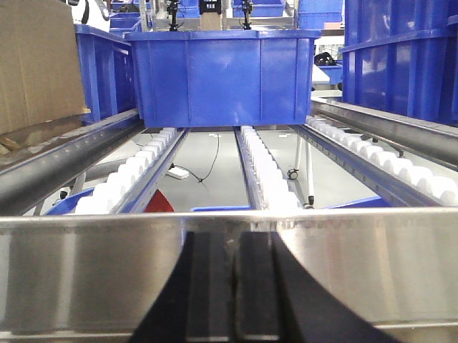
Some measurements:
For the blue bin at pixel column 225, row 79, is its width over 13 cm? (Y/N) Y
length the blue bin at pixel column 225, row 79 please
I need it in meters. 0.346 m
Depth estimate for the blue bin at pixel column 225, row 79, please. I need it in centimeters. 67.8 cm
